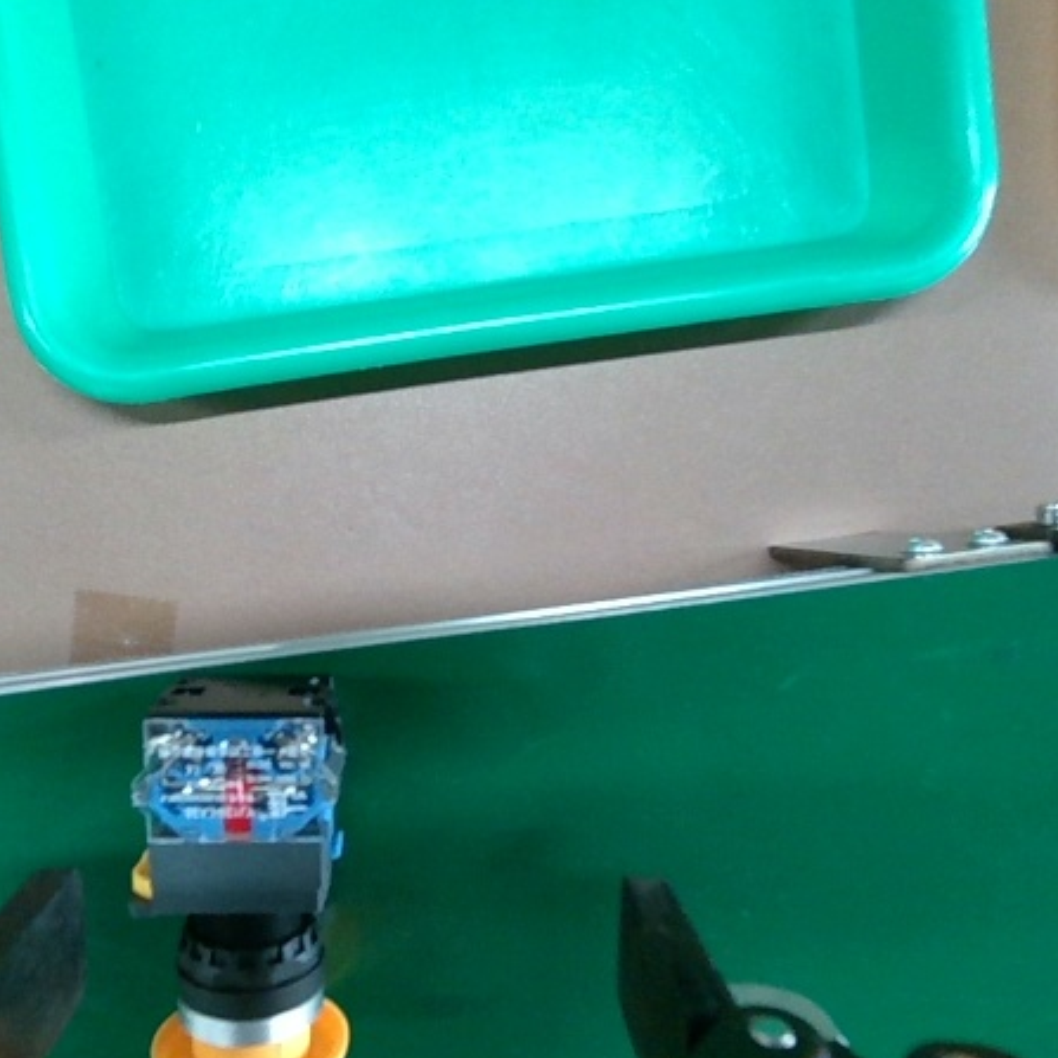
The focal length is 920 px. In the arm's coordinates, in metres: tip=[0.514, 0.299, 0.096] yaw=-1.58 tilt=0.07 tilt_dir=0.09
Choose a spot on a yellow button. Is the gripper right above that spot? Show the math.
Yellow button: pixel (240, 886)
Going straight down, the gripper lands at: (369, 838)
Error right in the picture ≈ -0.019 m
Error up in the picture ≈ 0.008 m (measured in the arm's xy plane; from this camera angle, the point appears below the landing spot)
Picture right, in the arm's axes = (cos(yaw), sin(yaw)) = (cos(-1.58), sin(-1.58)) = (-0.009, -1.000)
Picture up, in the arm's axes = (-sin(yaw), cos(yaw)) = (1.000, -0.009)
Move = error right · picture right + error up · picture up = -0.019 · (-0.009, -1.000) + 0.008 · (1.000, -0.009) = (0.008, 0.019) m
Target = tip + move = (0.514, 0.299) + (0.008, 0.019) = (0.522, 0.318) m
Distance to move = √(0.008² + 0.019²) = 0.021 m
Lined up (within 0.02 m)? 0.021 ≥ 0.02, so no
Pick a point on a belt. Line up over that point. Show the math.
Belt: pixel (796, 775)
Going straight down, the gripper lands at: (369, 838)
Error right in the picture ≈ 0.092 m
Error up in the picture ≈ 0.013 m
Picture right, in the arm's axes = (cos(yaw), sin(yaw)) = (cos(-1.58), sin(-1.58)) = (-0.009, -1.000)
Picture up, in the arm's axes = (-sin(yaw), cos(yaw)) = (1.000, -0.009)
Move = error right · picture right + error up · picture up = 0.092 · (-0.009, -1.000) + 0.013 · (1.000, -0.009) = (0.012, -0.092) m
Target = tip + move = (0.514, 0.299) + (0.012, -0.092) = (0.526, 0.207) m
Distance to move = √(0.012² + (-0.092)²) = 0.093 m
Lined up already (within 0.02 m)? 0.093 ≥ 0.02, so no
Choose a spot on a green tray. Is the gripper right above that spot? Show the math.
Green tray: pixel (486, 185)
Going straight down, the gripper lands at: (369, 838)
Error right in the picture ≈ 0.031 m
Error up in the picture ≈ 0.160 m
Picture right, in the arm's axes = (cos(yaw), sin(yaw)) = (cos(-1.58), sin(-1.58)) = (-0.009, -1.000)
Picture up, in the arm's axes = (-sin(yaw), cos(yaw)) = (1.000, -0.009)
Move = error right · picture right + error up · picture up = 0.031 · (-0.009, -1.000) + 0.160 · (1.000, -0.009) = (0.160, -0.032) m
Target = tip + move = (0.514, 0.299) + (0.160, -0.032) = (0.674, 0.267) m
Distance to move = √(0.160² + (-0.032)²) = 0.163 m
Lined up (within 0.02 m)? 0.163 ≥ 0.02, so no
